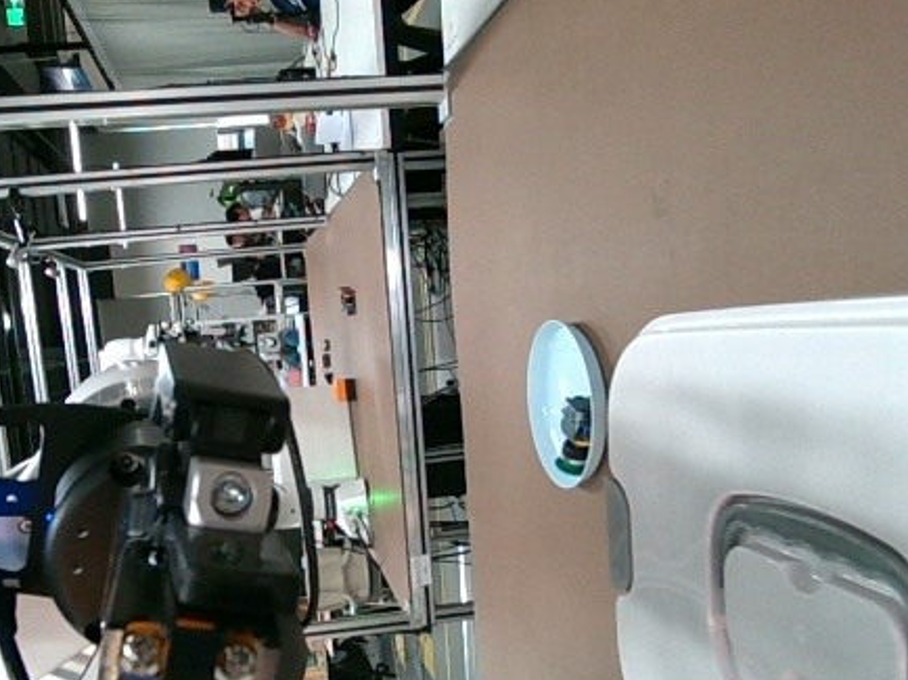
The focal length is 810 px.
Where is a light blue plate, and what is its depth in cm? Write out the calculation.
Position in the image: (565, 388)
Edge pixels: (566, 325), (566, 488)
Size in the image = 488 - 325 = 163 px
Physical size ≈ 17.4 cm
Distance = focal length * physical size / size in the image = 810 * 17.4 / 163 = 86.5 cm
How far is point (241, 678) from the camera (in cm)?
16.1
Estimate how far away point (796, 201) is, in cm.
50.4
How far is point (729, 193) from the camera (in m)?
0.57
